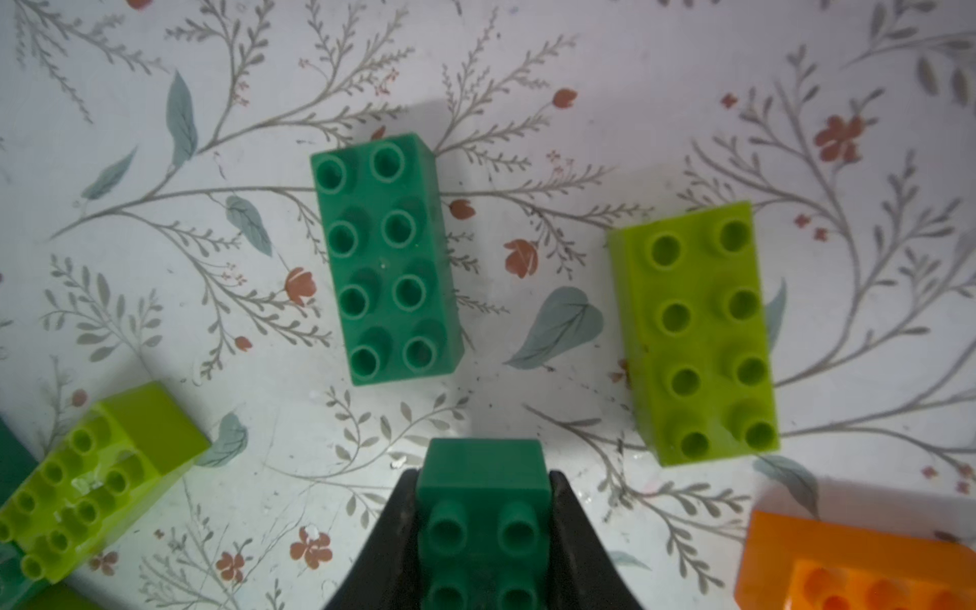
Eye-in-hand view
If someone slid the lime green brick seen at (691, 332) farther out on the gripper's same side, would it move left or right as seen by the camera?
right
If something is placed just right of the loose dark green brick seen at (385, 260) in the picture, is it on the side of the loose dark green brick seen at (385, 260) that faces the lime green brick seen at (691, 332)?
yes
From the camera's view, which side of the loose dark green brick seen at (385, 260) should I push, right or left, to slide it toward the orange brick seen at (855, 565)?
left
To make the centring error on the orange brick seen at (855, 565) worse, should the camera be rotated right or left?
left
